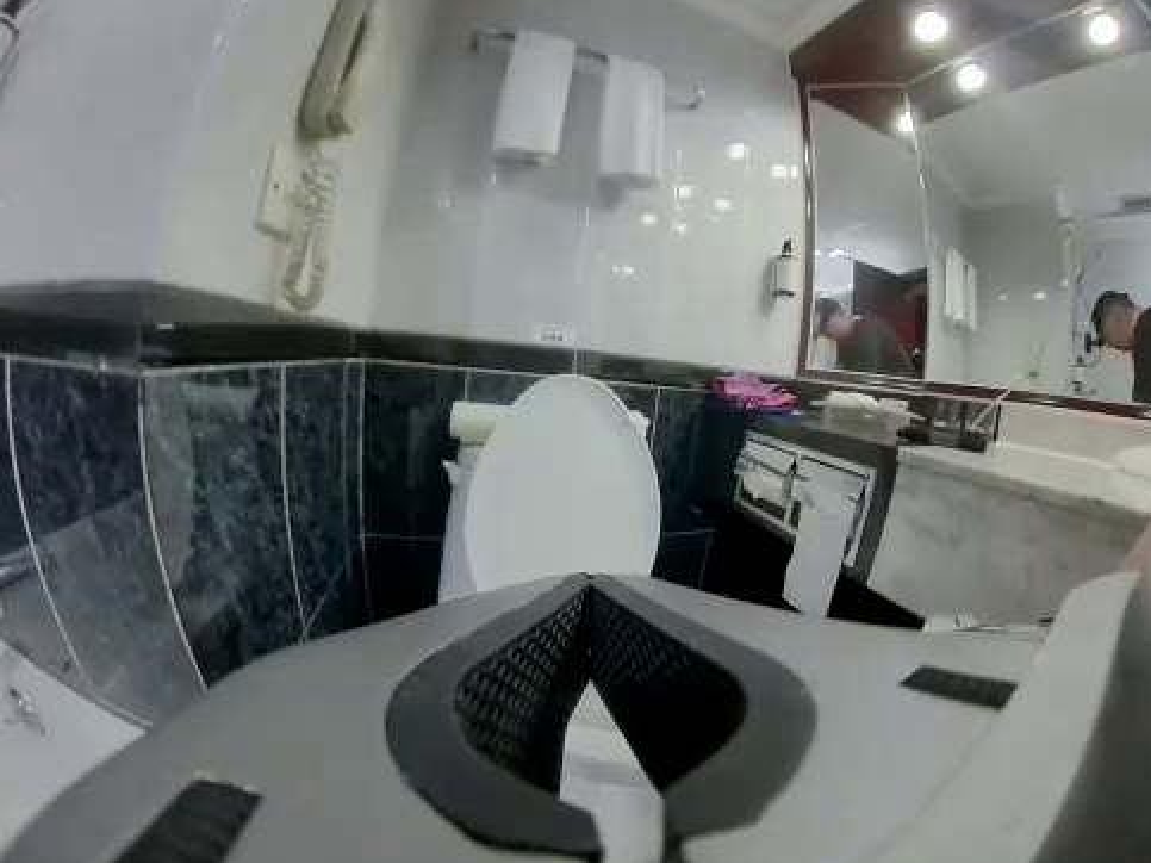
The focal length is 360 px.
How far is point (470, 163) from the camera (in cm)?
71.1
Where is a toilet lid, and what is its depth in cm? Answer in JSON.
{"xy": [561, 489], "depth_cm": 62.1}
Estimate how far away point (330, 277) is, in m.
0.480
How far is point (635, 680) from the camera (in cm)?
7.8
